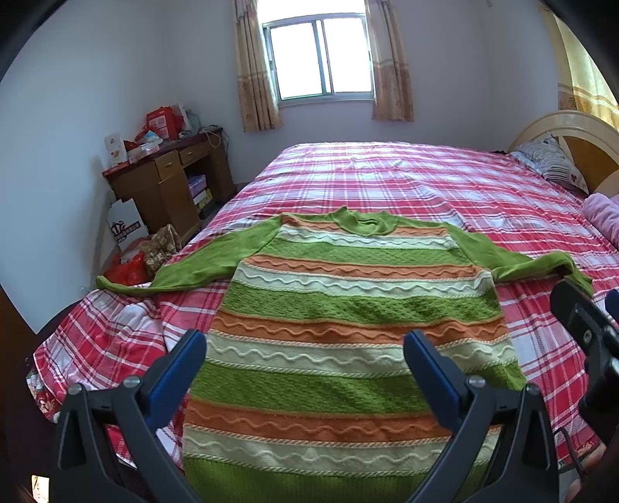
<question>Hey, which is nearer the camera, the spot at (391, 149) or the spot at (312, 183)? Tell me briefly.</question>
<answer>The spot at (312, 183) is nearer.</answer>
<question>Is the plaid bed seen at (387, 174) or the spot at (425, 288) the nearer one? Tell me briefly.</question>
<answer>That would be the spot at (425, 288).</answer>
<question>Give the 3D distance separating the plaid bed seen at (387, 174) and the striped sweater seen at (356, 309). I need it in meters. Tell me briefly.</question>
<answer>It's about 0.613 metres.</answer>
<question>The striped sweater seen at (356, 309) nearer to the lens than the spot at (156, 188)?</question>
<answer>yes</answer>
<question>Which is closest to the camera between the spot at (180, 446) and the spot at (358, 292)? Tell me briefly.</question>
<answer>The spot at (180, 446), by the look of it.</answer>
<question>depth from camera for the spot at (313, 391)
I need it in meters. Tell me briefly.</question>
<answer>Approximately 0.228 metres.</answer>
